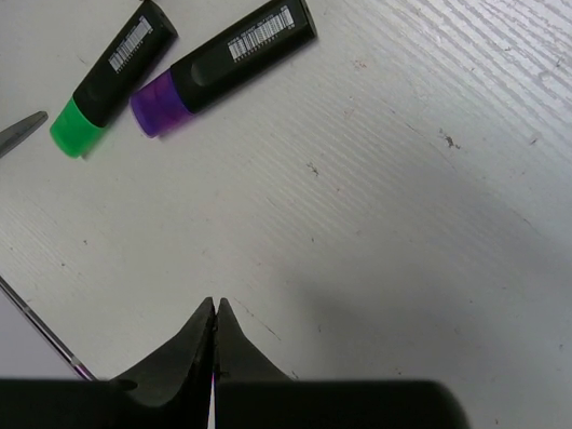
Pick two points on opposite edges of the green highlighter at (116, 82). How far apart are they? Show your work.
Real size ≈ 2.6 cm
Opposite edges: (94, 66), (130, 93)
Size in pixels = sqrt((130 - 94)^2 + (93 - 66)^2) = 45 px
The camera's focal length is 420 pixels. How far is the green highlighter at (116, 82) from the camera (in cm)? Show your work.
Distance from the camera = focal length * real size / size in pixels = 420 * 2.6 / 45 = 24.3 cm
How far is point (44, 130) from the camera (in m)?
0.295
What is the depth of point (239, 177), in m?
0.235
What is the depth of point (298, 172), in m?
0.219
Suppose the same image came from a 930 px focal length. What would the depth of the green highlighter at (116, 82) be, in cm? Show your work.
Distance from the camera = focal length * real size / size in pixels = 930 * 2.6 / 45 = 53.7 cm
